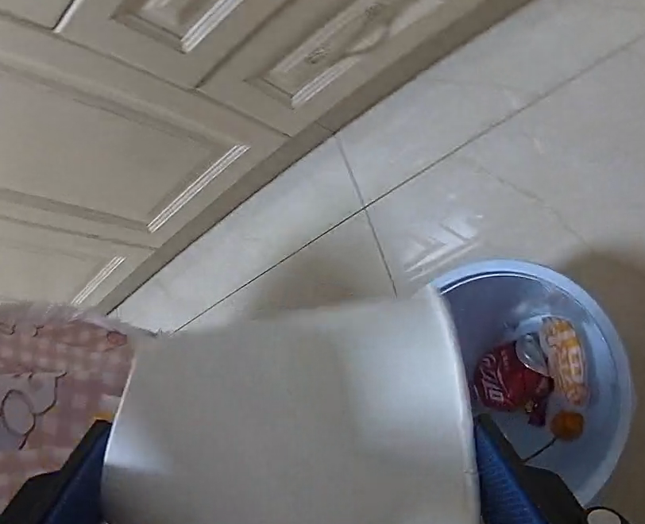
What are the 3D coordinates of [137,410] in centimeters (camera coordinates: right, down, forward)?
(-4.2, 3.3, 10.3)

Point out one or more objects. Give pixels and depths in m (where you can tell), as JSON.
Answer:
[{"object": "blue bin", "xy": [612, 360]}, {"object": "white paper cup", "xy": [306, 463], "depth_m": 0.100}]

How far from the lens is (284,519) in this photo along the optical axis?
93mm

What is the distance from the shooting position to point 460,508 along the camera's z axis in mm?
91

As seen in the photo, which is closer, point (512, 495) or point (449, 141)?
point (512, 495)

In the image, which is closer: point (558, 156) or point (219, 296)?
point (558, 156)

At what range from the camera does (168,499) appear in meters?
0.09

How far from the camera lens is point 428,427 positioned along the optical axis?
0.338ft

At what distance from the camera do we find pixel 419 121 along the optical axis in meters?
0.80

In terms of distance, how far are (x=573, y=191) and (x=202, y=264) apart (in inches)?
30.41

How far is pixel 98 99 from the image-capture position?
62.0cm

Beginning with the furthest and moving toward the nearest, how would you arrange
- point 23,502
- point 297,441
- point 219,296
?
point 219,296
point 297,441
point 23,502

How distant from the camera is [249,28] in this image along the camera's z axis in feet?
1.98

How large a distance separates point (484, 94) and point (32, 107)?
682 mm

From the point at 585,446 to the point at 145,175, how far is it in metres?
0.78

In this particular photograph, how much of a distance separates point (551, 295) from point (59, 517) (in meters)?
0.45

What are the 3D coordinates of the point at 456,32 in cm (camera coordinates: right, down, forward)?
(22.1, -37.7, 72.2)

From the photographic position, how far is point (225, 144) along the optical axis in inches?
31.83
